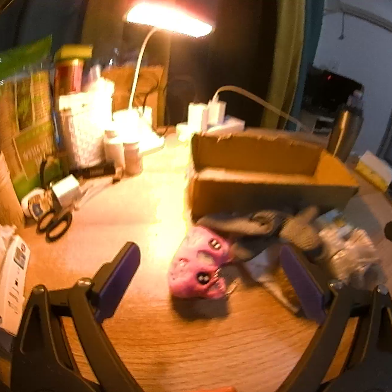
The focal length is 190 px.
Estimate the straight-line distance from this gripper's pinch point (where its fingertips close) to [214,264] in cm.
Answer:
4.3

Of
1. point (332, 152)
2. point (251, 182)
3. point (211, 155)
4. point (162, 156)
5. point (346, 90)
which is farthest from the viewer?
point (346, 90)

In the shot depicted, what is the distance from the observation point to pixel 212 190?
199 millimetres

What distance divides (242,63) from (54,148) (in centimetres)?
108.3

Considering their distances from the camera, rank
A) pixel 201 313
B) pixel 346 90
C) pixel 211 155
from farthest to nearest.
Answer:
pixel 346 90 > pixel 211 155 > pixel 201 313

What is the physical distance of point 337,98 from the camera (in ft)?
3.949

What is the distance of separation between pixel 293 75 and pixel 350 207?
36.43 inches

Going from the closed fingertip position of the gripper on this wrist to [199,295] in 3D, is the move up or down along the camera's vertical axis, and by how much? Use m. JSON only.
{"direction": "down", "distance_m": 0.052}

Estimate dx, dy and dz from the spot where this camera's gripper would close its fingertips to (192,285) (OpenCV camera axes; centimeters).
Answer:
(-1.3, 4.1, 1.2)

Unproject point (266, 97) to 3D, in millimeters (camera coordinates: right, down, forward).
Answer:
(385, -548, 868)

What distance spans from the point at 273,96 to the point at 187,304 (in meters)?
1.033

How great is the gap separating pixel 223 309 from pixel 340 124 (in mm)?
522

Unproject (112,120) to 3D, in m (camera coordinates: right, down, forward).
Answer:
(-0.172, -0.154, 0.329)

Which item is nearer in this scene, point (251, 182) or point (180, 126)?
point (251, 182)

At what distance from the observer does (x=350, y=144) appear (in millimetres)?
369

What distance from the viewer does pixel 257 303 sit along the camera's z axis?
151mm

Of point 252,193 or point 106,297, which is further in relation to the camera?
point 252,193

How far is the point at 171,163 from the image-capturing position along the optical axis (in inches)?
13.34

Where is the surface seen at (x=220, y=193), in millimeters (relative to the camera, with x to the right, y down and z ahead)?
(27, -3, 201)

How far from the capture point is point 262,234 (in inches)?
6.61

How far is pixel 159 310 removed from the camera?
14.4 cm

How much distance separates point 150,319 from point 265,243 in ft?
0.448

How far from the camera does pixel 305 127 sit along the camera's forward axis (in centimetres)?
107.9

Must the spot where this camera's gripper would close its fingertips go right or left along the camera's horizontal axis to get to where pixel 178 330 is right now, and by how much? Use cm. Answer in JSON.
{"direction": "left", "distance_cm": 2.6}

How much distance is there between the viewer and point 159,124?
1.732 feet

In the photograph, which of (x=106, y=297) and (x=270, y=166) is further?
(x=270, y=166)

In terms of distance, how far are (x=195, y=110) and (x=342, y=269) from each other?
0.391 m
